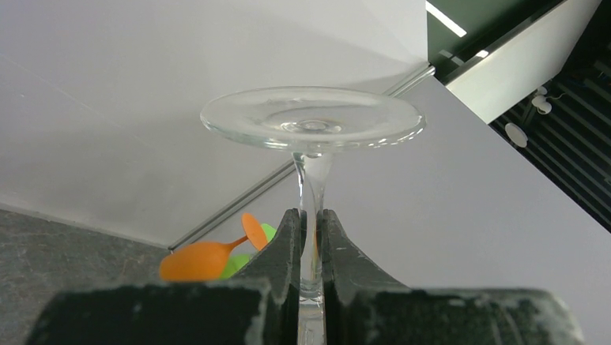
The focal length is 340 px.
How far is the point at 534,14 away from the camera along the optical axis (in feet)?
4.363

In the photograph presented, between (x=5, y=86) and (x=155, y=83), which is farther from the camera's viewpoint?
(x=155, y=83)

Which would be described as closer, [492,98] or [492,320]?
[492,320]

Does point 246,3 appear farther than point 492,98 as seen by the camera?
No

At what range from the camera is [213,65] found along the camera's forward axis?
655 mm

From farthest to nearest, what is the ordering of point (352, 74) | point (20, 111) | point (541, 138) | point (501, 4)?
point (541, 138), point (501, 4), point (352, 74), point (20, 111)

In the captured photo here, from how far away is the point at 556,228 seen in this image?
2.446 feet

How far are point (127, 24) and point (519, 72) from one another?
172.9 cm

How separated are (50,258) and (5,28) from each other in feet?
1.286

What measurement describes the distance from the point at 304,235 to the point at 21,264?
0.675 metres

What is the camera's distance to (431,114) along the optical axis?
3.136 feet

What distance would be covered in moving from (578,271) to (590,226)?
0.108 meters

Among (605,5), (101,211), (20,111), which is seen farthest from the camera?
(605,5)

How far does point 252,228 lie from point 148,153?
31.5cm

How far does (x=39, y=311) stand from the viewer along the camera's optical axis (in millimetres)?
552

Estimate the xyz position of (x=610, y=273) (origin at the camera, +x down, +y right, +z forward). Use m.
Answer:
(0.213, 0.644, 0.683)

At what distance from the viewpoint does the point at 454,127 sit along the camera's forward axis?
3.015 ft

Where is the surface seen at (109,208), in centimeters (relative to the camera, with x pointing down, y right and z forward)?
(8.1, -44.4, 78.9)

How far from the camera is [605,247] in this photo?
70.3cm

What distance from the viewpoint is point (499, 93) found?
1675mm

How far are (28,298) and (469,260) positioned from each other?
33.74 inches

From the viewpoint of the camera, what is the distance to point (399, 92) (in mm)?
1005

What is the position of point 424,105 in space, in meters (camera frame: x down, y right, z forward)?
(-0.194, 0.346, 0.974)
